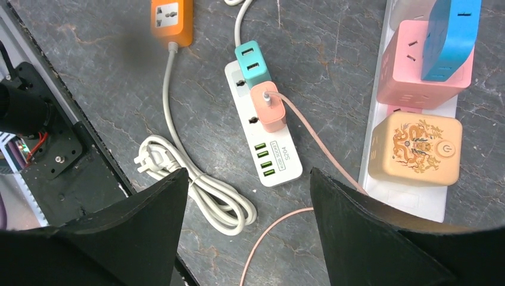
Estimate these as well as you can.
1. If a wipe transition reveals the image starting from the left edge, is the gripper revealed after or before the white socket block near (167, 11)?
after
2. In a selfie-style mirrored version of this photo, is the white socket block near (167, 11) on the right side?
yes
